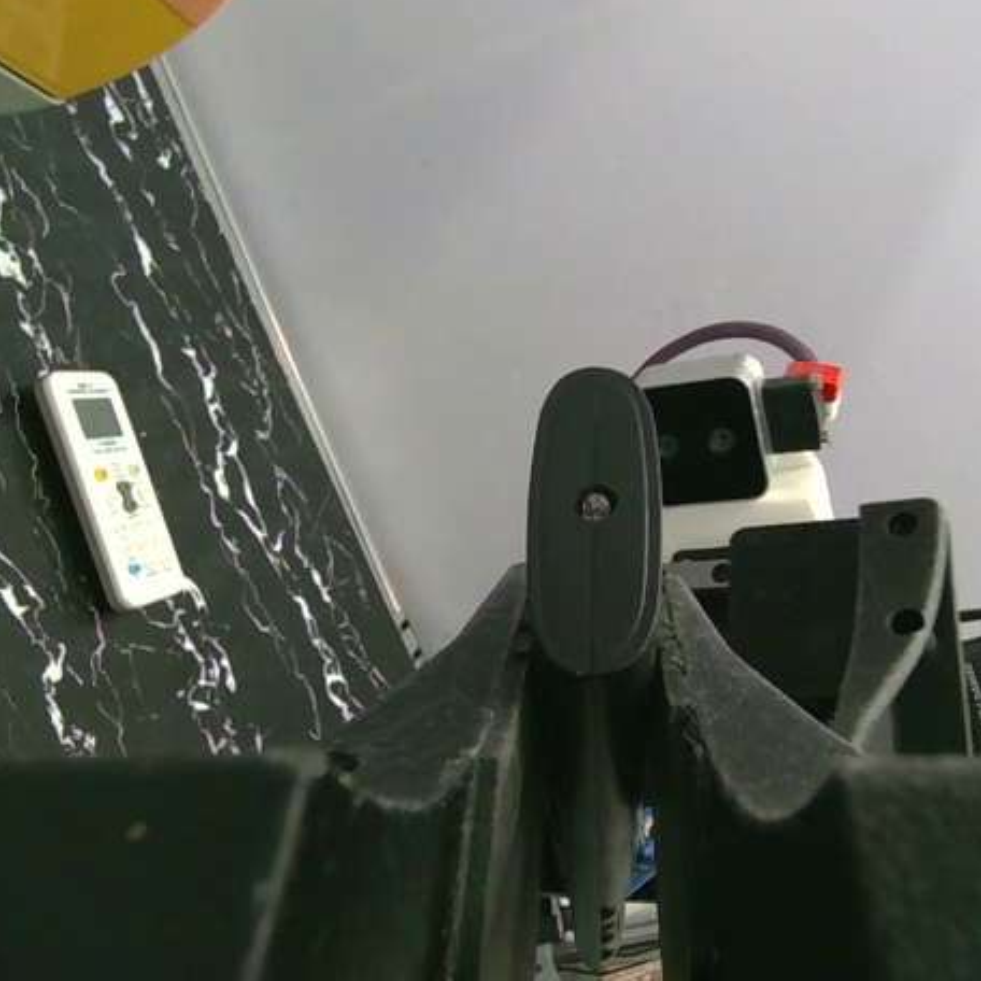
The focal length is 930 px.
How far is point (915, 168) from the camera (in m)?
0.70
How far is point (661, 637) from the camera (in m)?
0.11
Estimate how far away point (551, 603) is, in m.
0.10
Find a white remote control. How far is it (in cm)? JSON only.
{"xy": [80, 394], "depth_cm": 49.7}
